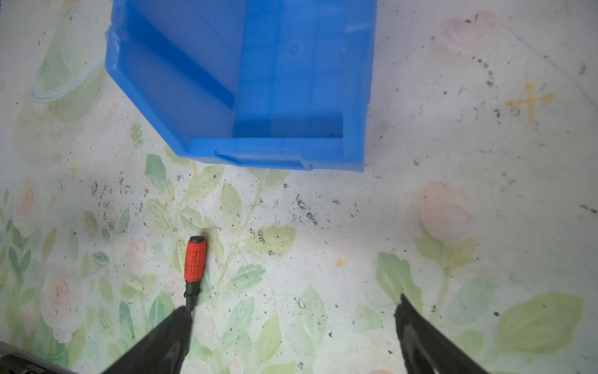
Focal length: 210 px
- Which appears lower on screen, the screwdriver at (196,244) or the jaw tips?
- The jaw tips
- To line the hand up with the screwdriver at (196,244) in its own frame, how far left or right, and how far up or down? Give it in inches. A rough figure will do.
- Left by 4 in, then down by 2 in
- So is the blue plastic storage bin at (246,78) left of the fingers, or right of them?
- Left
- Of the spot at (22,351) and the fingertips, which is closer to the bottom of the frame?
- The spot at (22,351)
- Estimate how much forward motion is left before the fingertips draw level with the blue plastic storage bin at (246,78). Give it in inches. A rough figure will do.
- 7 in
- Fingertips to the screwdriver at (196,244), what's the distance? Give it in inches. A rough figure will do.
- 6 in
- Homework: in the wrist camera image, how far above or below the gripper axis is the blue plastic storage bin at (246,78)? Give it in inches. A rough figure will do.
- Up by 4 in
